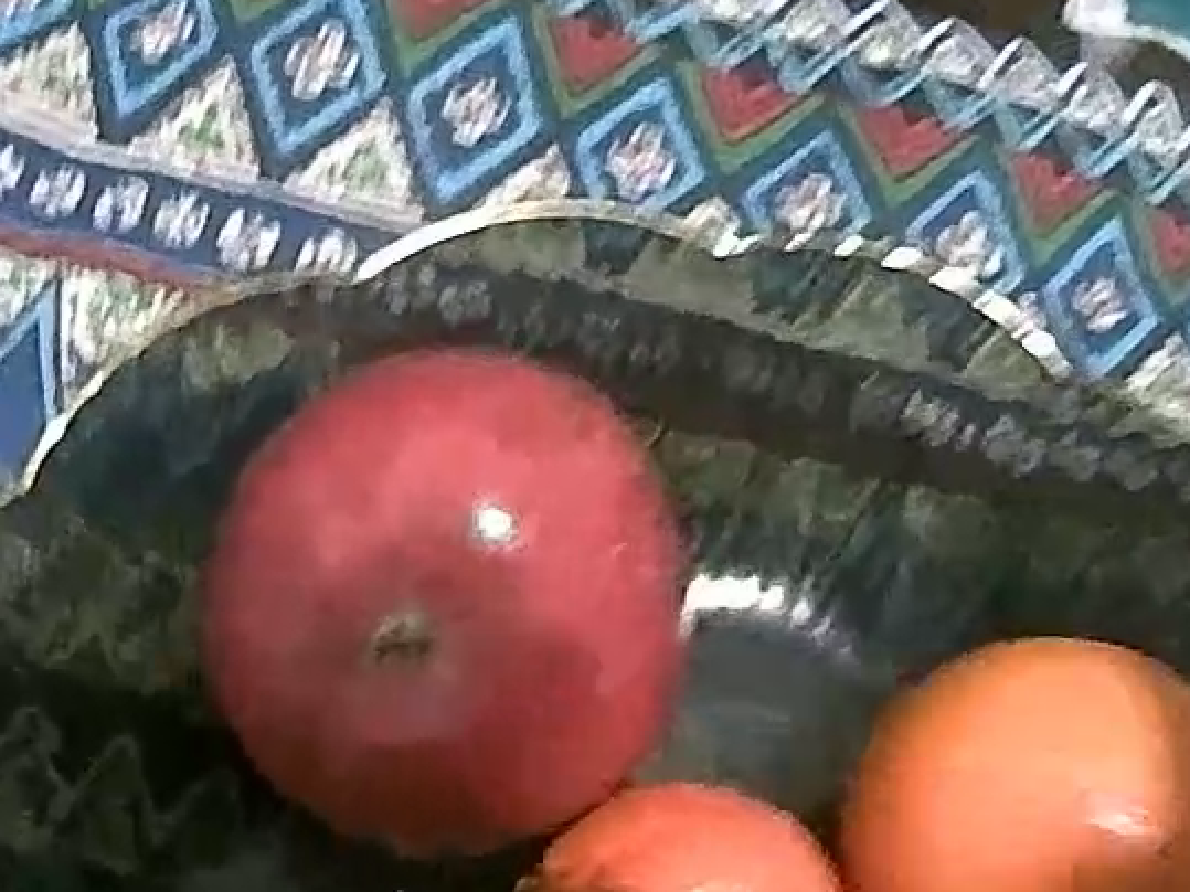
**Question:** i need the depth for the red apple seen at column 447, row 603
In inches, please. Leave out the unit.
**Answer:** 6.6

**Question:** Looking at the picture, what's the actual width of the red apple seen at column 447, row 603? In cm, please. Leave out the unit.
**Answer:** 6.6

